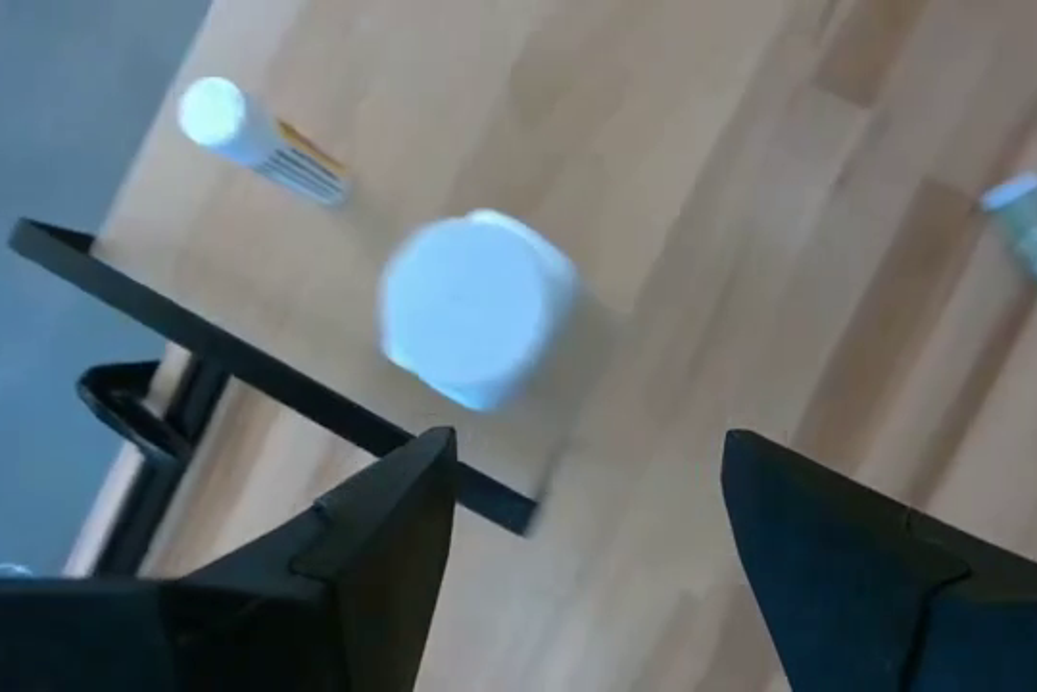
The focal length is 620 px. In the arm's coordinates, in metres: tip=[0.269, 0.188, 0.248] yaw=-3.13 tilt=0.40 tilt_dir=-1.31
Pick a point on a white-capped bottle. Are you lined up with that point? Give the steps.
White-capped bottle: pixel (475, 306)
Going straight down, the gripper lands at: (610, 398)
Offset right in the picture ≈ -0.030 m
Offset up in the picture ≈ 0.030 m
Picture right, in the arm's axes = (cos(yaw), sin(yaw)) = (cos(-3.13), sin(-3.13)) = (-1.000, -0.012)
Picture up, in the arm's axes = (-sin(yaw), cos(yaw)) = (0.012, -1.000)
Move = offset right × picture right + offset up × picture up = -0.030 × (-1.000, -0.012) + 0.030 × (0.012, -1.000) = (0.030, -0.030) m
Target = tip + move = (0.269, 0.188) + (0.030, -0.030) = (0.299, 0.158) m
Distance to move = √(0.030² + (-0.030)²) = 0.042 m
Lined up (within 0.02 m)? 0.042 ≥ 0.02, so no
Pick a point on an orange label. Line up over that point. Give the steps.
Orange label: pixel (256, 143)
Going straight down, the gripper lands at: (610, 398)
Offset right in the picture ≈ -0.096 m
Offset up in the picture ≈ 0.078 m
Picture right, in the arm's axes = (cos(yaw), sin(yaw)) = (cos(-3.13), sin(-3.13)) = (-1.000, -0.012)
Picture up, in the arm's axes = (-sin(yaw), cos(yaw)) = (0.012, -1.000)
Move = offset right × picture right + offset up × picture up = -0.096 × (-1.000, -0.012) + 0.078 × (0.012, -1.000) = (0.097, -0.077) m
Target = tip + move = (0.269, 0.188) + (0.097, -0.077) = (0.366, 0.111) m
Distance to move = √(0.097² + (-0.077)²) = 0.124 m
Already lined up (within 0.02 m)? 0.124 ≥ 0.02, so no
